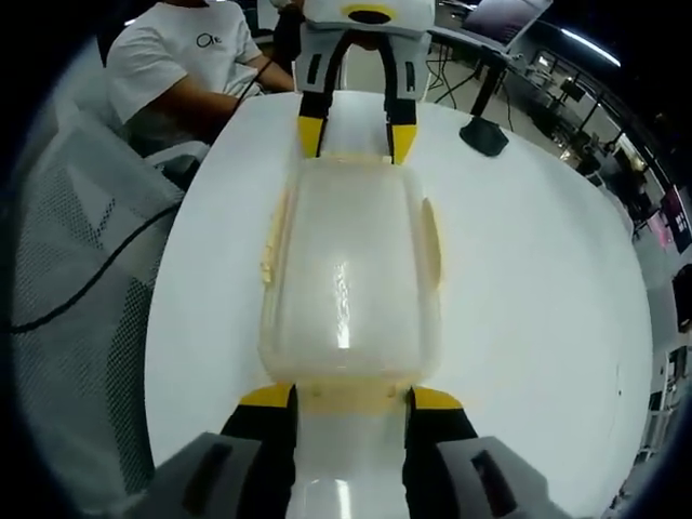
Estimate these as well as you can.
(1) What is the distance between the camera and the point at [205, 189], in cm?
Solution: ~17.4 centimeters
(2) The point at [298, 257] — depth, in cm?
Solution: ~14.4 centimeters
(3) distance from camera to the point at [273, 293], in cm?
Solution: ~13.9 centimeters
